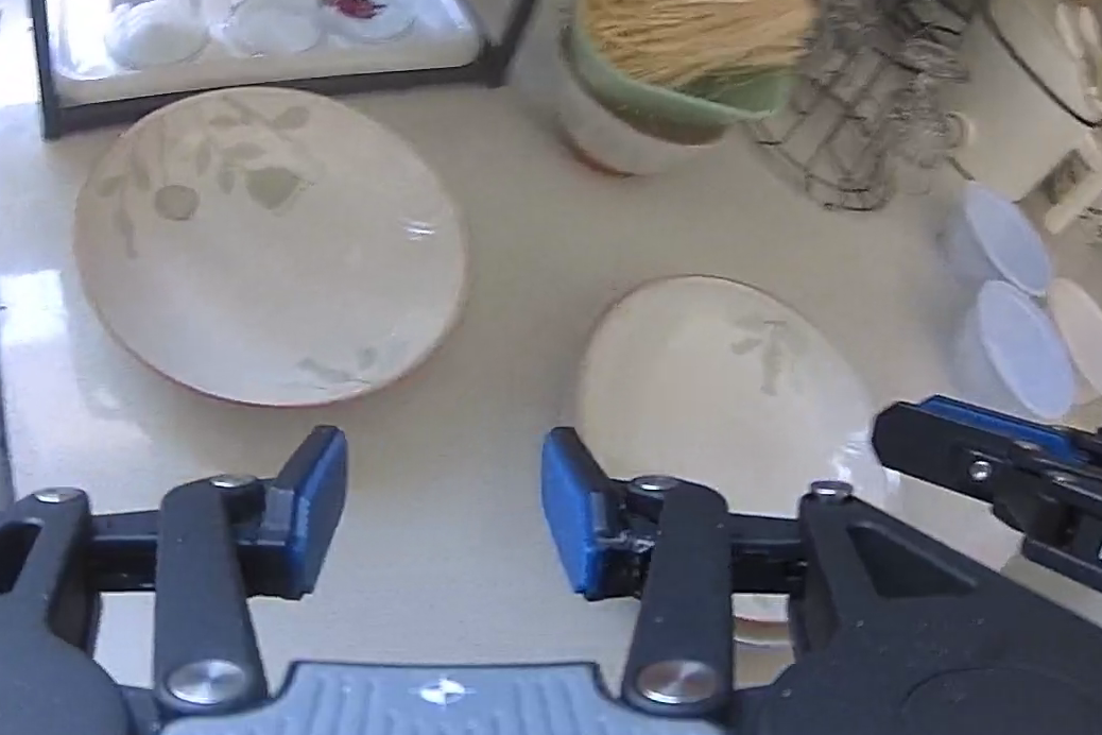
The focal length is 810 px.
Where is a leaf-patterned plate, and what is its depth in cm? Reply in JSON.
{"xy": [267, 242], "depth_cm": 39.6}
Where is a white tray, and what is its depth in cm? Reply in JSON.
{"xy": [444, 36], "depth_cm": 50.4}
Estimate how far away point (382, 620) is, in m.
0.303
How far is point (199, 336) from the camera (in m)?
0.357
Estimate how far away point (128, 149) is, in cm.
36.9
